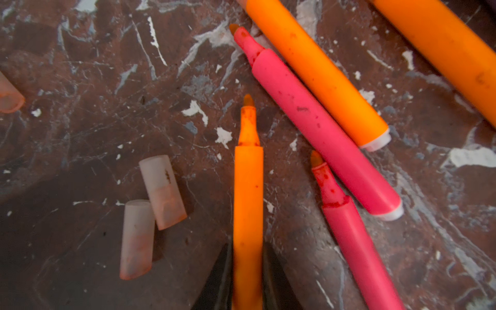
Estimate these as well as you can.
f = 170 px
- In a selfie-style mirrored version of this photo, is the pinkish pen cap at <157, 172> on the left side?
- No
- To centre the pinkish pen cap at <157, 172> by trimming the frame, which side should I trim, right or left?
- Right
